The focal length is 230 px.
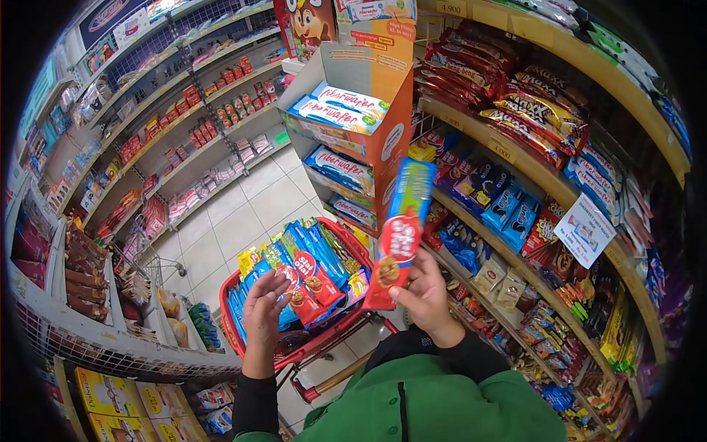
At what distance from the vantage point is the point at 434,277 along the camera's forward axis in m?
0.264

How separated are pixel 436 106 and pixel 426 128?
0.153 m

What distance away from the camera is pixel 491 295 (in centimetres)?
57.0

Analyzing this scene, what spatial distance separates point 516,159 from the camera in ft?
0.916

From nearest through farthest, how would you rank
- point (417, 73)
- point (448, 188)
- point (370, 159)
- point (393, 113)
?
point (393, 113), point (370, 159), point (417, 73), point (448, 188)

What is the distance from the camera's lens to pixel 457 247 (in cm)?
57.5

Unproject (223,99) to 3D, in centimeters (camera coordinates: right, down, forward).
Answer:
(-103.8, -99.2, 138.5)

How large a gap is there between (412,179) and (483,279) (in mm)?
493

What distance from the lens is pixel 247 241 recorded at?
141.5 centimetres

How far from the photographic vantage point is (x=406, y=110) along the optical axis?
0.256 metres

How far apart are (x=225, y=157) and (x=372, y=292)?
1957 millimetres

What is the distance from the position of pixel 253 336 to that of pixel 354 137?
0.291m

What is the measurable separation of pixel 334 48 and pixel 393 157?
0.603 feet

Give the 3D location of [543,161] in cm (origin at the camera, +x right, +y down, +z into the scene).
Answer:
(27.9, -9.1, 23.5)

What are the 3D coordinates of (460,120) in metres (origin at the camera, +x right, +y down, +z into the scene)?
(0.185, -0.178, 0.332)

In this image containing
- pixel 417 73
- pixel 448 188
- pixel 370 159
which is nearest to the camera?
pixel 370 159

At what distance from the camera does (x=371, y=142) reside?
0.224 metres

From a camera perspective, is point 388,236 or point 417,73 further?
point 417,73

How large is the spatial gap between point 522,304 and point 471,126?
55.4cm

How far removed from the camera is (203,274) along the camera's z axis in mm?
1259

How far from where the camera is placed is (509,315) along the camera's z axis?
0.520 meters

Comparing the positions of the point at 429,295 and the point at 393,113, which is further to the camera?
the point at 429,295

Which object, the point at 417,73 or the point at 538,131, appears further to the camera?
the point at 417,73
